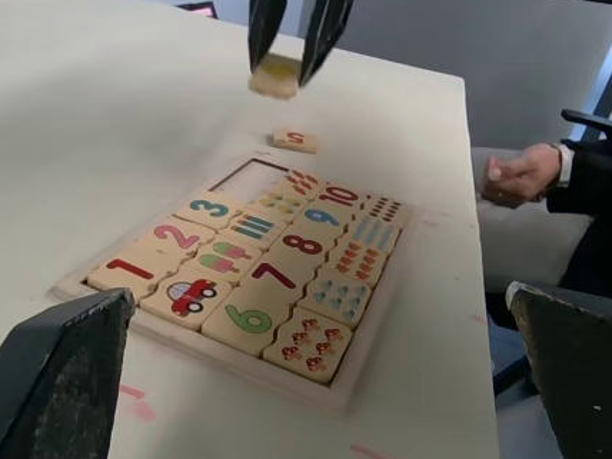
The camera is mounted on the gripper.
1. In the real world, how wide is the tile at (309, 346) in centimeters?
2.9 cm
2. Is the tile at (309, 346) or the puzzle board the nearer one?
The nearer one is the tile.
